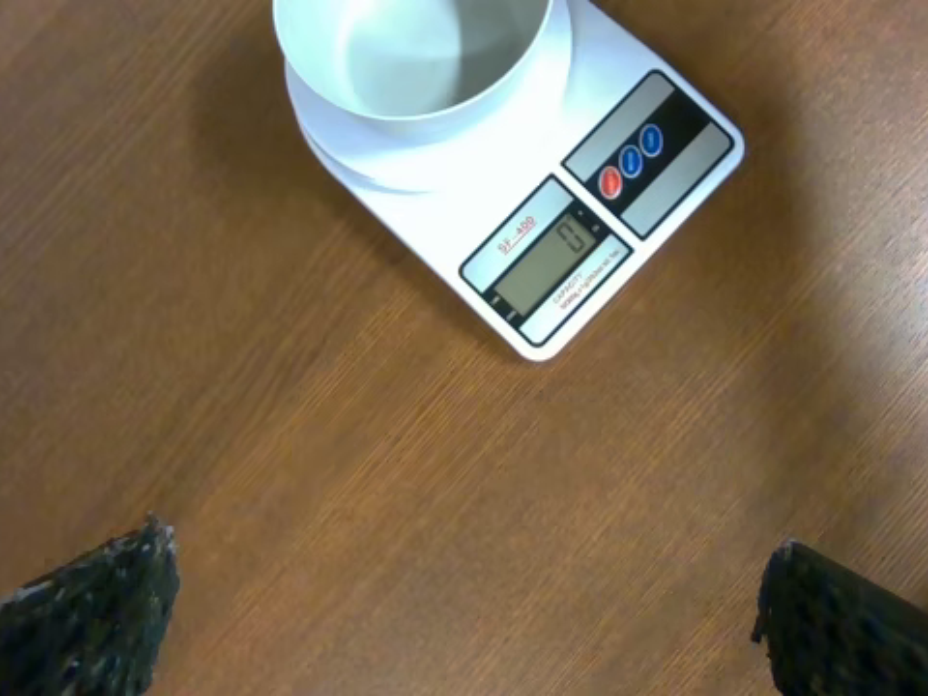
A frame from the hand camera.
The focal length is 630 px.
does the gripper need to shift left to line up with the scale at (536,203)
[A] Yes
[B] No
[B] No
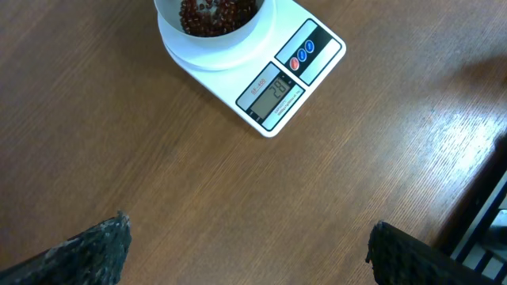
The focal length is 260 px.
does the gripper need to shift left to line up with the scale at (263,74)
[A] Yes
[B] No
[B] No
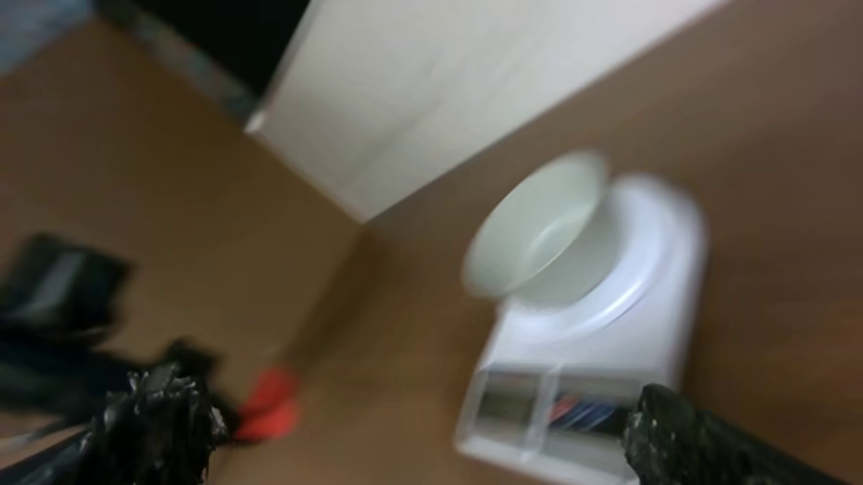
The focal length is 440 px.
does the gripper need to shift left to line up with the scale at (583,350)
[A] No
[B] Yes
[A] No
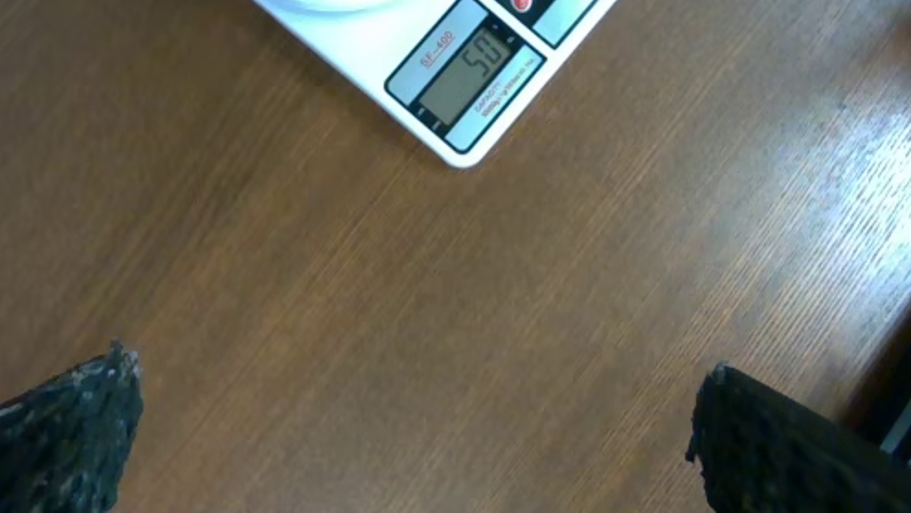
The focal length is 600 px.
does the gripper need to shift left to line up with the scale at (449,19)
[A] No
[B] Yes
[A] No
